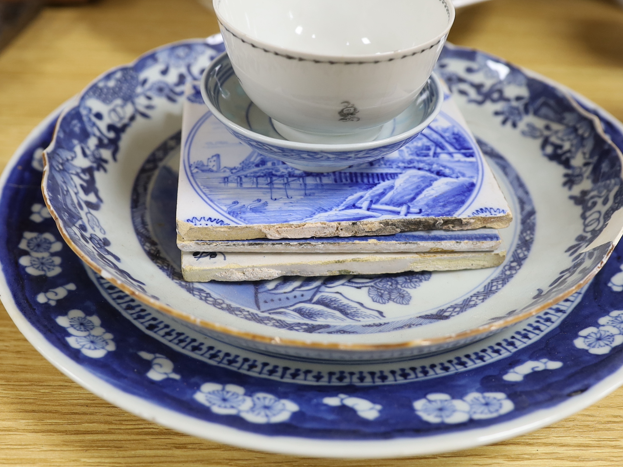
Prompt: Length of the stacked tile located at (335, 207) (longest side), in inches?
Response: Around 5.0 in

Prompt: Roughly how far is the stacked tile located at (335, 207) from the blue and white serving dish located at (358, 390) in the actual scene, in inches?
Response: Around 2.8 in

